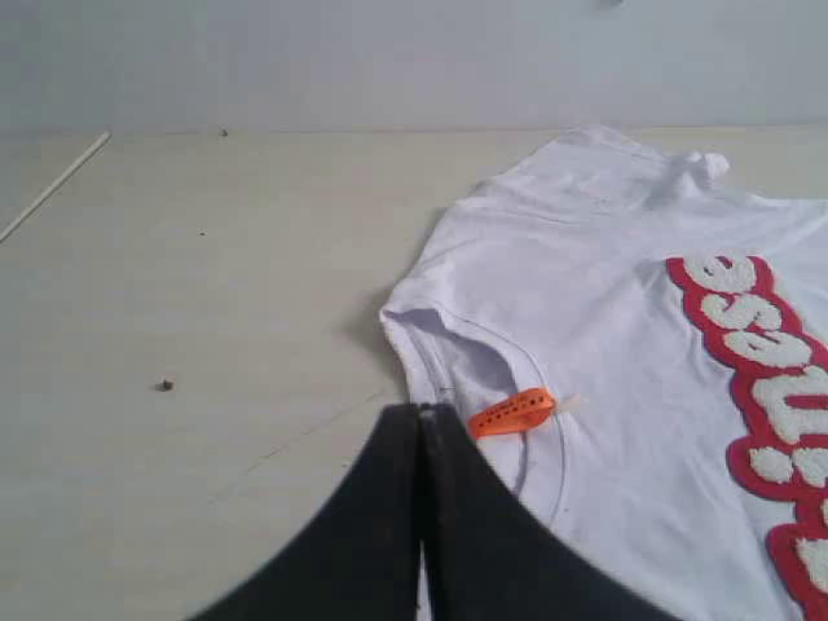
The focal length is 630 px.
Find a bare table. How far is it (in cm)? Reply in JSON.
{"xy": [196, 286], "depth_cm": 43.4}
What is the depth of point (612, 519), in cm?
28.8
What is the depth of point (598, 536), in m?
0.28
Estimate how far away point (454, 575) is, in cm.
6.6
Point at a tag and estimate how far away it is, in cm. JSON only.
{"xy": [514, 412], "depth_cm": 32.8}
